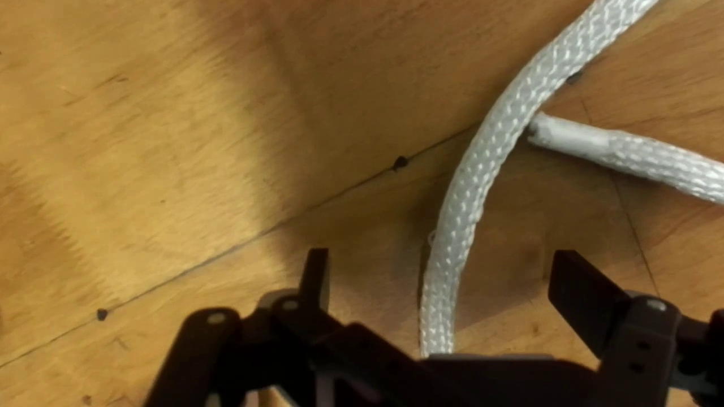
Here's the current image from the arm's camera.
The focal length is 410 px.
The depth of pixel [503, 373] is 9.1 centimetres.
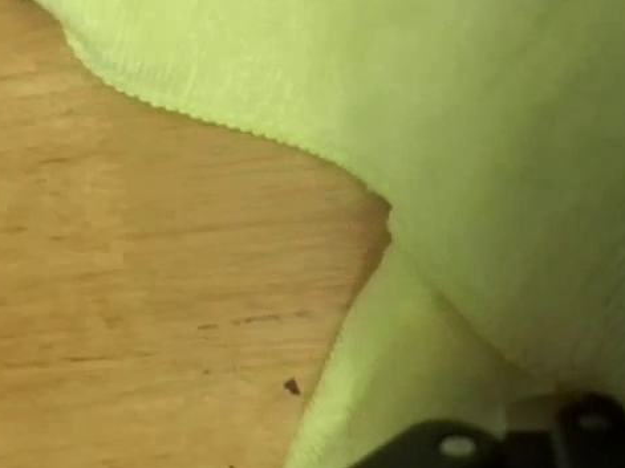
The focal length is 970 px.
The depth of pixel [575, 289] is 14.2 centimetres.
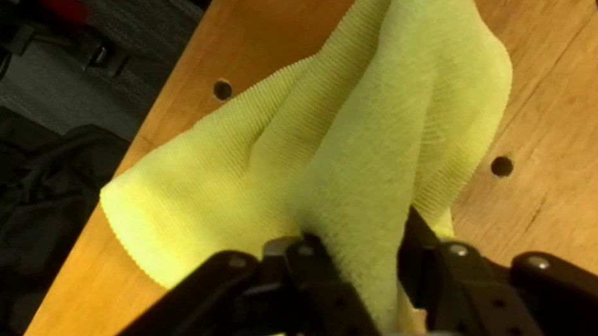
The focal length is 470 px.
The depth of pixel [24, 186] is 109.9 centimetres.
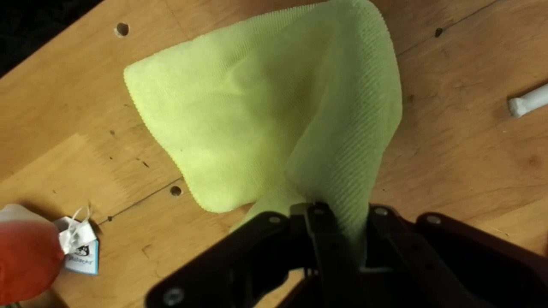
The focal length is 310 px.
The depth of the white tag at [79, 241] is 27.6 centimetres.
